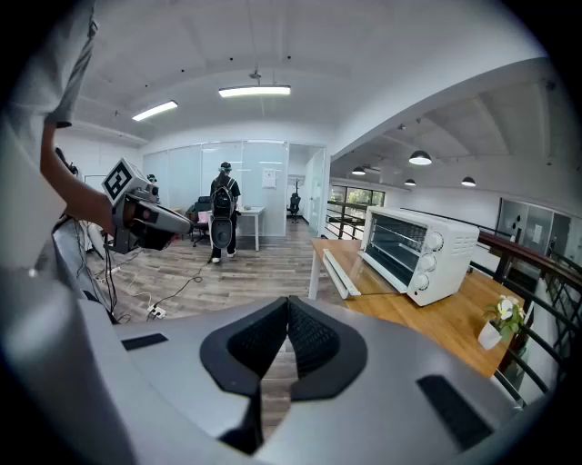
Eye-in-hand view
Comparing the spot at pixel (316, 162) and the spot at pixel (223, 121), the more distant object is the spot at pixel (316, 162).
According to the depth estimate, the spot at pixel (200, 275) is 1.68 meters from the camera.
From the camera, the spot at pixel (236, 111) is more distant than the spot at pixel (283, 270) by 0.68 meters.
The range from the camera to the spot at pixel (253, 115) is 2.76 meters.
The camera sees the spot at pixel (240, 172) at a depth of 3.18 meters.
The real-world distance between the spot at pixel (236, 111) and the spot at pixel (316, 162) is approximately 2.57 meters.
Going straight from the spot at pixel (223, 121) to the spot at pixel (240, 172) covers 1.47 meters.
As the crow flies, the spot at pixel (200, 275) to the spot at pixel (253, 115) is 3.67 meters.
